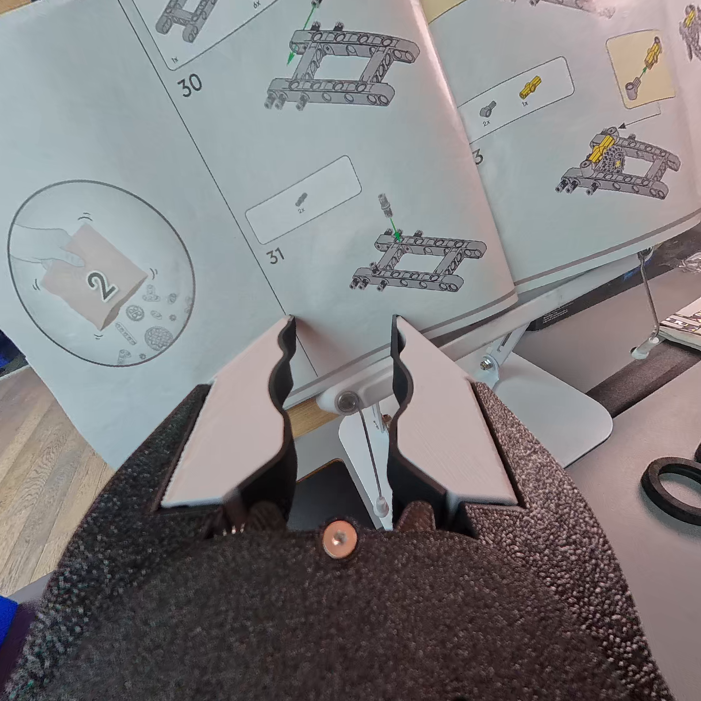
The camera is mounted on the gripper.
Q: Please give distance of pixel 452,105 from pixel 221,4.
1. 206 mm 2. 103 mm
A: 2.
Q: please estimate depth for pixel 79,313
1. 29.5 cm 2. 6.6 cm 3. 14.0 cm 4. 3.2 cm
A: 3.
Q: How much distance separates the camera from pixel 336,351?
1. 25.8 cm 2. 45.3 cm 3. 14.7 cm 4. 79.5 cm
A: 3.
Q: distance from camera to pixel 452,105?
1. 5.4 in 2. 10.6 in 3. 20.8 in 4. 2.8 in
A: 1.
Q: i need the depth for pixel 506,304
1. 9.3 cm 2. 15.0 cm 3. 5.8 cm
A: 2.
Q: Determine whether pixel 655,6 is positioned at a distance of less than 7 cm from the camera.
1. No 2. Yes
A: 1.
